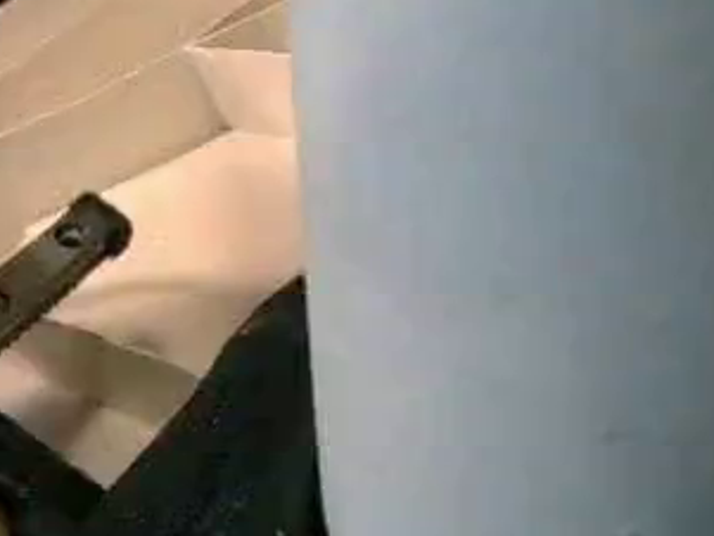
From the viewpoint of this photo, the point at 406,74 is 2.0 inches away.
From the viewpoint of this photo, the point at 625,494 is 2.2 inches away.
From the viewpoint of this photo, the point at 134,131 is 15.6 inches away.
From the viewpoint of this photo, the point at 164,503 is 2.9 inches away.
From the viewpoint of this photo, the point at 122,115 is 15.7 inches away.
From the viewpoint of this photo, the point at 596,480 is 2.2 inches away.
